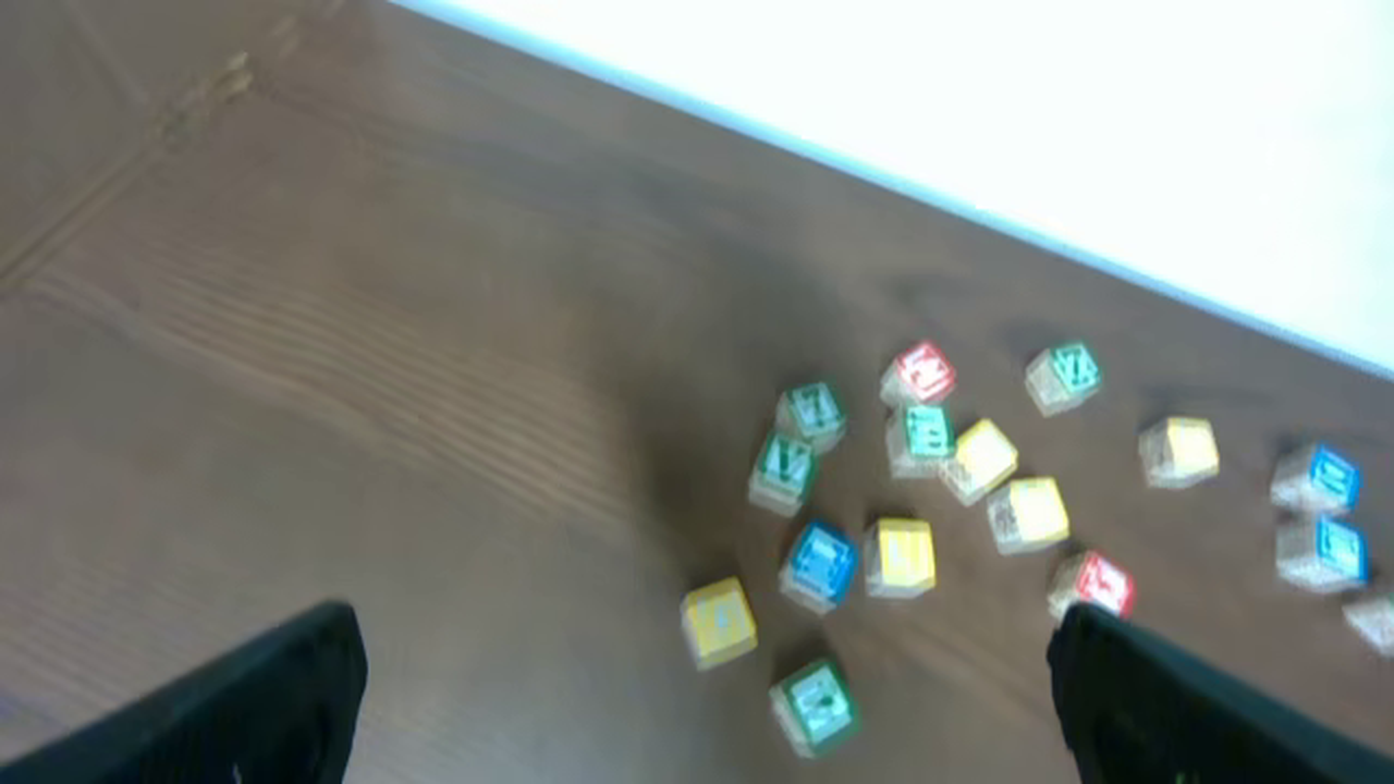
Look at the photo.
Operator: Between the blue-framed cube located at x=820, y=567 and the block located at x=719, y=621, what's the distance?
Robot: ~0.062 meters
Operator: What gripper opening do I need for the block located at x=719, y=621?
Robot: ~0.035 meters
